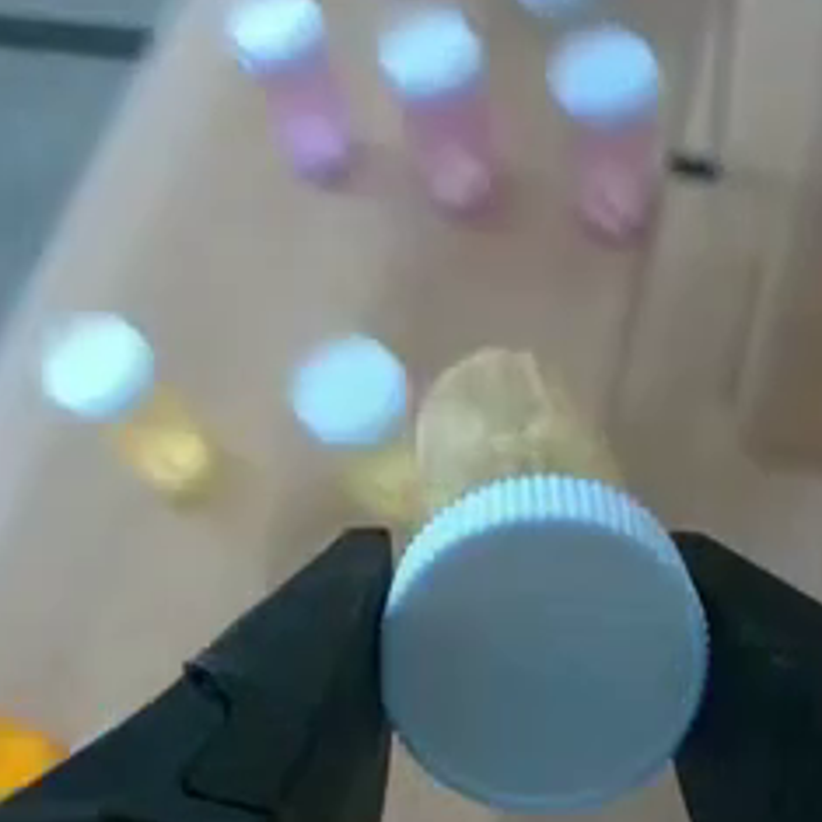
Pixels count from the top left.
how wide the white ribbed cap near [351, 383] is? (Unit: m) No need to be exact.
About 0.03 m.

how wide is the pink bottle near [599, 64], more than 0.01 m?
Yep.

